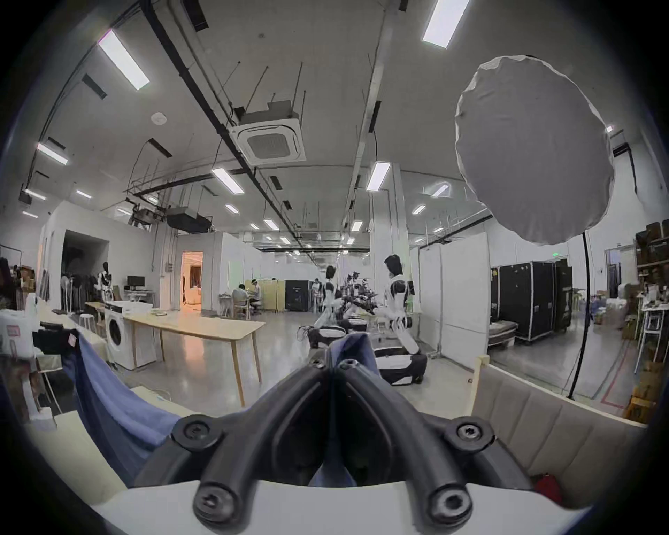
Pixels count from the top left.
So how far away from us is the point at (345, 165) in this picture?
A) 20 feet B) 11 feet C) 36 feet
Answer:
A
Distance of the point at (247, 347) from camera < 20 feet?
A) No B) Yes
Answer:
B
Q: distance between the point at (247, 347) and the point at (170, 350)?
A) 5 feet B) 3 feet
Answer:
A
